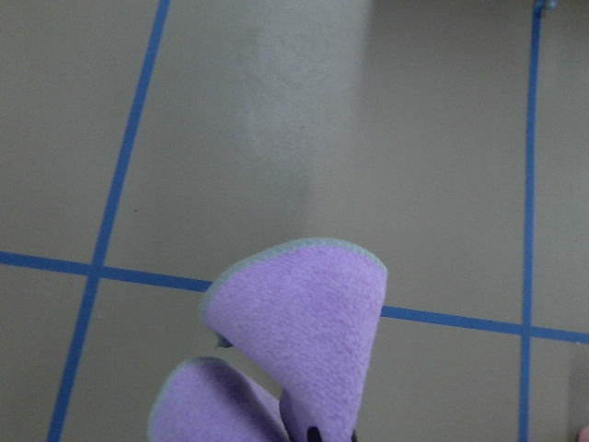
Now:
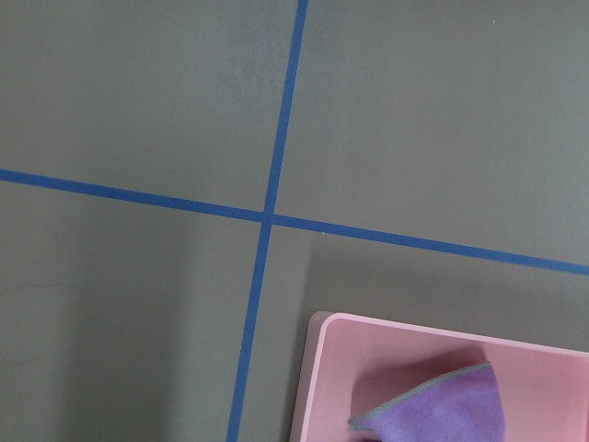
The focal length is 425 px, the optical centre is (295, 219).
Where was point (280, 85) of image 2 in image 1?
[522, 195]
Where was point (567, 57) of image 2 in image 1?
out of view
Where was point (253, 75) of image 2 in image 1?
[498, 187]
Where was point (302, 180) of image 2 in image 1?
[554, 290]
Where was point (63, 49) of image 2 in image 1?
[324, 167]
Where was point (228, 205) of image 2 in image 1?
[491, 319]
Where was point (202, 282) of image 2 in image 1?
[476, 402]
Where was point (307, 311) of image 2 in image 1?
[576, 428]
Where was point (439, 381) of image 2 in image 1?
out of view
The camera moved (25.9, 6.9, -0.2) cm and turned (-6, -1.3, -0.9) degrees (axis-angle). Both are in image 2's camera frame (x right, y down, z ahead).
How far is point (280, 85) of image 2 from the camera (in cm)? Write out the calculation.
Match in image 1: (522, 195)
Lens distortion: small
With the camera's turn undone = (522, 195) rotated by (6, 1.3, 0.9) degrees = (538, 153)
Parallax in x = 538 - 280 = 258 px
Pixels from centre = 538 - 295 = 243 px
Depth = (focal length * move right - pixels from centre * move ahead) / parallax = (425 * 25.9 - 243 * (-0.2)) / 258 = (11007.5 - (-48.6)) / 258 = 11056.1 / 258 = 42.9 cm
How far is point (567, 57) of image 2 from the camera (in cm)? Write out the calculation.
Match in image 1: out of view, so can't triangulate
Depth: about 47.5 cm
